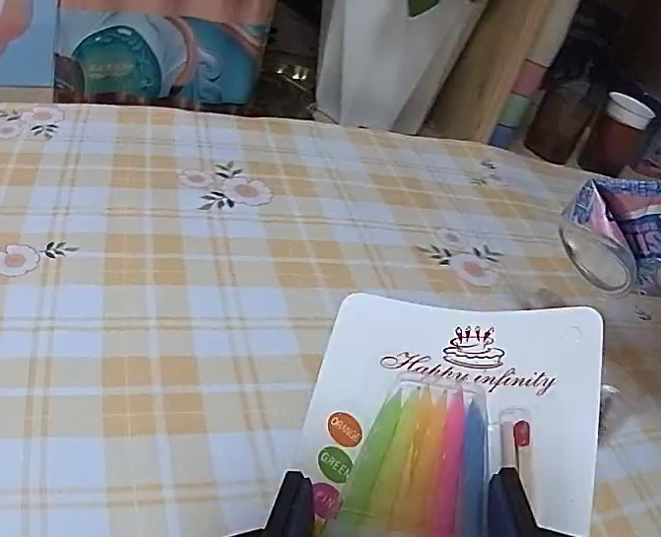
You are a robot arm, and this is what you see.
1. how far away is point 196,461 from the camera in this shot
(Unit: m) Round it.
0.26
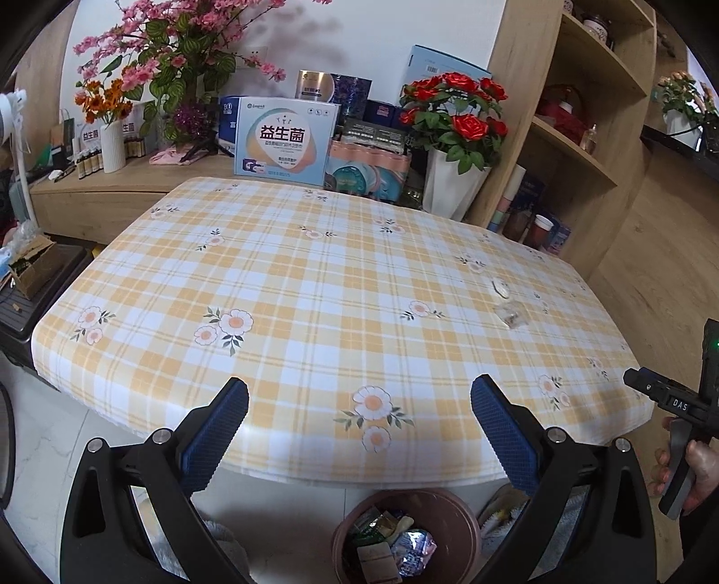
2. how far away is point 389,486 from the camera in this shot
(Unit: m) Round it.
0.22
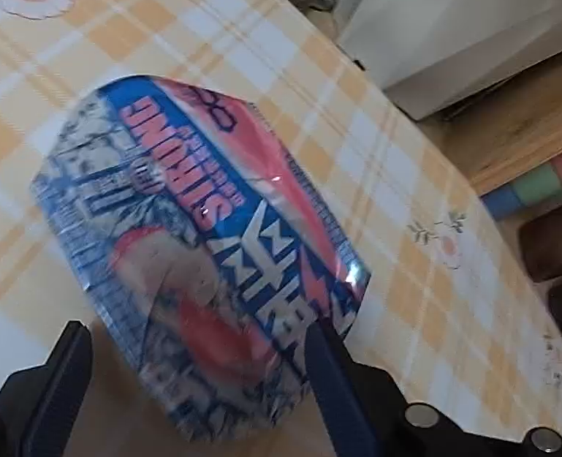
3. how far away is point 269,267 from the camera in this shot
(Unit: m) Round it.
0.15
